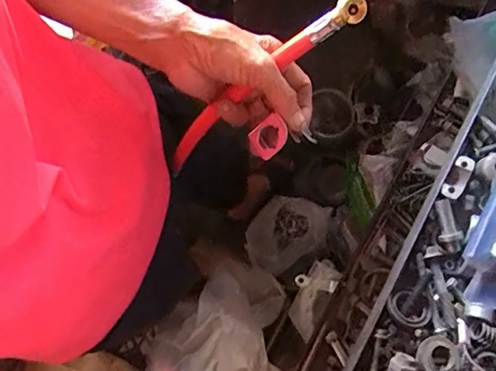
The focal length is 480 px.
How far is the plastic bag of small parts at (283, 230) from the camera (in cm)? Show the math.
Edges: (312, 201), (257, 265)
True size ≈ 18.6 cm
Apparent size = √((312 − 257)² + (265 − 201)²) = 84 px
Depth = focal length × true size / apparent size = 480 × 18.6 / 84 = 106.3 cm
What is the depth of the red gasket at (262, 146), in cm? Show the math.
Edges: (251, 153), (285, 123)
True size ≈ 3.6 cm
Apparent size = √((285 − 251)² + (153 − 123)²) = 45 px
Depth = focal length × true size / apparent size = 480 × 3.6 / 45 = 38.4 cm
